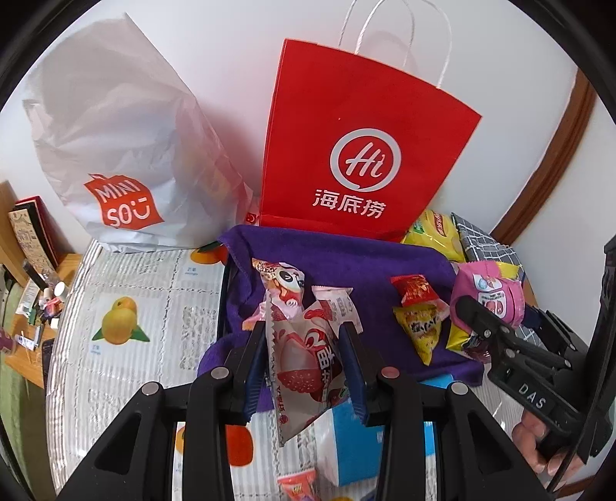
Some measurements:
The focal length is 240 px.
How far away from the viewer does the spot at pixel column 436, row 257 sit in inches? Tell me briefly.
Close to 14.0 inches.
If I'm looking through this camera, how far away is the spot at pixel column 379, row 438 in inches? Tell me briefly.
That's 6.3 inches.
camera to the spot at pixel column 252, row 318 distance pls
I need it in inches. Tell me briefly.
I'd say 9.3 inches.
Compute the depth of the spot at pixel column 487, row 167 in camera coordinates. I need it in inches. Answer in a sentence.
The spot at pixel column 487, row 167 sits about 14.7 inches away.
Check whether the distance from the camera to the spot at pixel column 449, row 369 is below 3.9 inches. (yes/no)
no
Tell me the distance between the camera and the spot at pixel column 222, row 73. I need it in inches. Tell me briefly.
Somewhere near 8.9 inches.
What is the distance between the camera and the spot at pixel column 405, row 225 in inches? Tell me briefly.
12.7 inches from the camera.
Distance, the spot at pixel column 487, row 167 to the spot at pixel column 379, row 438 in inches? Tell me briefly.
Approximately 21.6 inches.
